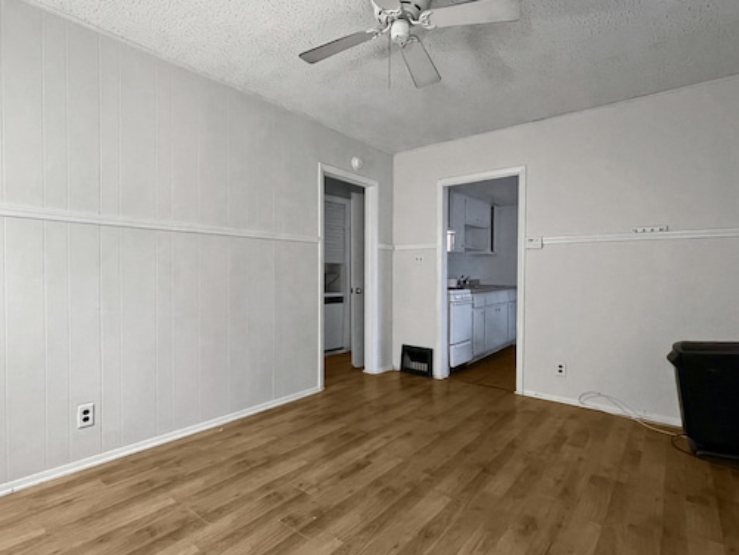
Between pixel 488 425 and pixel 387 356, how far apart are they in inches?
72.6

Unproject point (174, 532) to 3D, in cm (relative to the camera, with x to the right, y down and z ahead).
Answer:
(-86, 113, 165)

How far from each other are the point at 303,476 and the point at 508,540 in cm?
109

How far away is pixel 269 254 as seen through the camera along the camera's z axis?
130 inches

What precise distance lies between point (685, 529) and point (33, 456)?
3.24m

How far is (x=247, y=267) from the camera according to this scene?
313 cm

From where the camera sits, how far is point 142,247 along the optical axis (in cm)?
249

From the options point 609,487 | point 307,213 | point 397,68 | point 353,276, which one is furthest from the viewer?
point 353,276

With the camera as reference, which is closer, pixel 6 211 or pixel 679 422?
pixel 6 211

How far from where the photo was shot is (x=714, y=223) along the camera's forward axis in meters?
3.01

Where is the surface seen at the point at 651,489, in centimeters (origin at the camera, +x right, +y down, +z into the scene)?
(149, 113, 212)

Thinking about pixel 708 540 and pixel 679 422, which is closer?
pixel 708 540

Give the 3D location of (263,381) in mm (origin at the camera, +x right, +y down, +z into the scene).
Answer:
(-900, 879, 3235)

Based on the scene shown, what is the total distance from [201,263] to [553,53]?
275cm

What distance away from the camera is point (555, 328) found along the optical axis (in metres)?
3.64

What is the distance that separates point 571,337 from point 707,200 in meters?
1.39

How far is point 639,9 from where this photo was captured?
2.25m

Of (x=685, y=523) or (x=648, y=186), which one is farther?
(x=648, y=186)

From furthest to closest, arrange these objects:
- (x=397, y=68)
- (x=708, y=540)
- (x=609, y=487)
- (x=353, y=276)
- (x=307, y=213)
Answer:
(x=353, y=276) → (x=307, y=213) → (x=397, y=68) → (x=609, y=487) → (x=708, y=540)

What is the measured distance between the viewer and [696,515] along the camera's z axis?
1893 millimetres

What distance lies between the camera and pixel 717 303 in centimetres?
298

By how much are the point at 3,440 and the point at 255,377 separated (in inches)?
62.4

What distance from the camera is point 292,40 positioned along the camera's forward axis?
249 cm
